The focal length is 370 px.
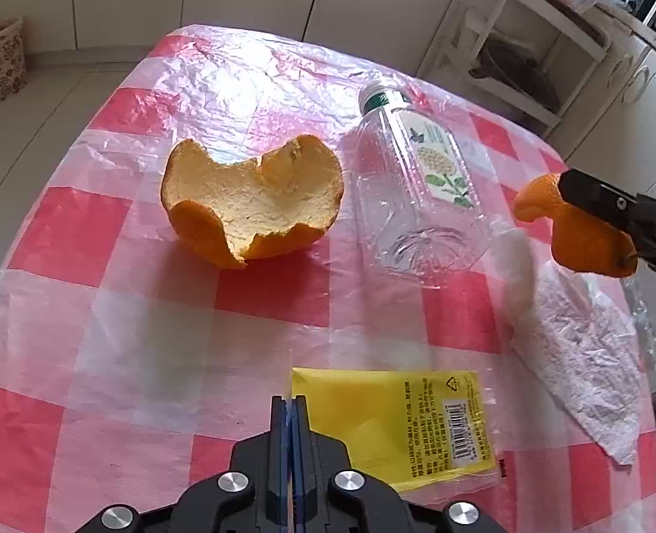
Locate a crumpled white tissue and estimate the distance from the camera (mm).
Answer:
(583, 344), 236 mm

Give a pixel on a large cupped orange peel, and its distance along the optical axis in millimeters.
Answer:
[253,202], 195 millimeters

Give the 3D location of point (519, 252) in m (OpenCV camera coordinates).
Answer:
(0.150, -0.015, 0.262)

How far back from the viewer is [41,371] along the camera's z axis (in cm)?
11.4

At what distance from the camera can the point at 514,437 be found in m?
0.171

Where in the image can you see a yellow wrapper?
(403, 428)

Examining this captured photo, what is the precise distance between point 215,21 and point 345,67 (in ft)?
2.764

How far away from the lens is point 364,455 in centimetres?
13.2

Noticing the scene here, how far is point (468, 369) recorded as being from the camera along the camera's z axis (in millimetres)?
186

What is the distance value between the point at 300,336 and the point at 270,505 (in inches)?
3.93

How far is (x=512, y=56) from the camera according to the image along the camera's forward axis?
0.858 metres

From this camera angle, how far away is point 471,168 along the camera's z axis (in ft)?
0.998

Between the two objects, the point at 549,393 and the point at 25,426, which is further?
the point at 549,393

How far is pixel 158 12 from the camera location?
837 mm

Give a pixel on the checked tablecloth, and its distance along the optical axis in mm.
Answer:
(139,344), 137 mm

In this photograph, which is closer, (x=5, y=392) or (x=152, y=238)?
(x=5, y=392)

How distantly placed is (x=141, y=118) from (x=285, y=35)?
3.119 ft

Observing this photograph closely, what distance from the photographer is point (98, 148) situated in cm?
18.9

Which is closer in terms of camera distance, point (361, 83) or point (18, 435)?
point (18, 435)

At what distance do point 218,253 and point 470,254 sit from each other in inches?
4.90

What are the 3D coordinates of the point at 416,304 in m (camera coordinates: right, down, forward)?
(0.049, 0.020, 0.198)

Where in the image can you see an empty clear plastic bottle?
(421,187)
